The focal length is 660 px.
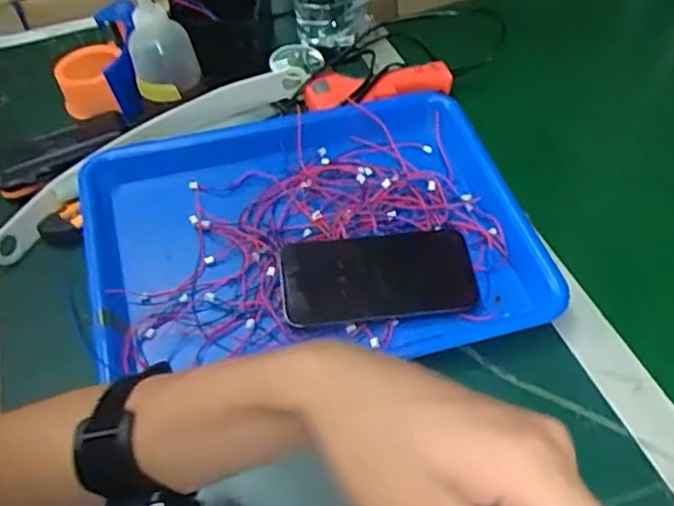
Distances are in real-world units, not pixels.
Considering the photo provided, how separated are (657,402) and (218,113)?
0.455m

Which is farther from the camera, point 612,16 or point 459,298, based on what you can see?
point 612,16

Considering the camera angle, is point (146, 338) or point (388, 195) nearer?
point (146, 338)

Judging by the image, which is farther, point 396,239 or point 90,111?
point 90,111

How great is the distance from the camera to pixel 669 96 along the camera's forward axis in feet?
2.907

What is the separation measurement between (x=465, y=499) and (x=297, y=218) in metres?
0.354

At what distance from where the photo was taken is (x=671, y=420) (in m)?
0.437

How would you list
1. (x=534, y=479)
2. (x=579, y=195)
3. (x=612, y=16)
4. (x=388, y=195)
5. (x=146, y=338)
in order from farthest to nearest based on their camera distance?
(x=579, y=195) > (x=612, y=16) > (x=388, y=195) > (x=146, y=338) > (x=534, y=479)

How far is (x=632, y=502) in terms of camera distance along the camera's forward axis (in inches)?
16.22

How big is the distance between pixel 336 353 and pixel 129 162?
361 millimetres

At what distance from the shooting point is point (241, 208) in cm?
54.1

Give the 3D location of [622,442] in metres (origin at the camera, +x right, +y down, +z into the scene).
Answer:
(0.186, 0.123, 0.427)

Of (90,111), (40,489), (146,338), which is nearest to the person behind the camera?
(40,489)

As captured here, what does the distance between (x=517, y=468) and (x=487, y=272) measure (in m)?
0.316

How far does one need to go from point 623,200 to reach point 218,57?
0.605 metres

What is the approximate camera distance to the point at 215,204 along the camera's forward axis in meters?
0.547

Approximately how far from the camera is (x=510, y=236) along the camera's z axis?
528mm

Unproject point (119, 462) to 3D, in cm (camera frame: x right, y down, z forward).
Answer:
(-10.5, 10.1, 31.7)

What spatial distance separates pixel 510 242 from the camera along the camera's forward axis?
1.714 ft

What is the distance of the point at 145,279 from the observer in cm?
50.2

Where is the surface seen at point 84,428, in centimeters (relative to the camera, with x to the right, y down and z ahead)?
(-12.4, 8.6, 32.3)

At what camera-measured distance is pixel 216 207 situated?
54.4cm

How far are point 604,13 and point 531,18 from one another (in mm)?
95
